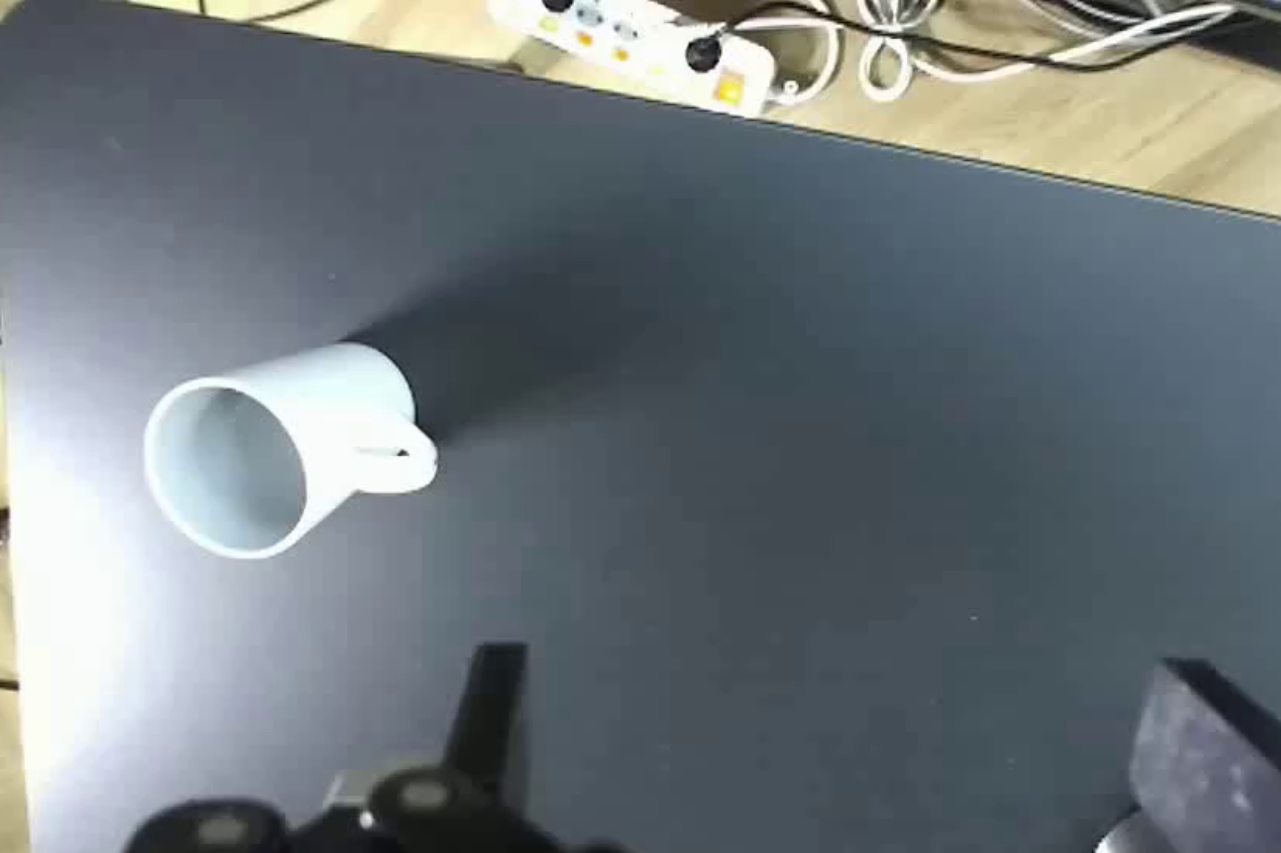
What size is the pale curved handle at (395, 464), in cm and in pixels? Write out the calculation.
Physical size ≈ 3.8 cm
Edges: (395, 416), (395, 492)
Size in the image = 492 − 416 = 76 px
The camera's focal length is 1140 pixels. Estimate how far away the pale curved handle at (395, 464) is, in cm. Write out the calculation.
Depth = focal length × physical size / size in the image = 1140 × 3.8 / 76 = 57.0 cm
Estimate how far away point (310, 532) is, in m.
0.662
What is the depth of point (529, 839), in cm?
10.6
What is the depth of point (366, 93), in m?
0.558
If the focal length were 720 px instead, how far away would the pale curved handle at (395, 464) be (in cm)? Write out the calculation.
Depth = focal length × physical size / size in the image = 720 × 3.8 / 76 = 36.0 cm
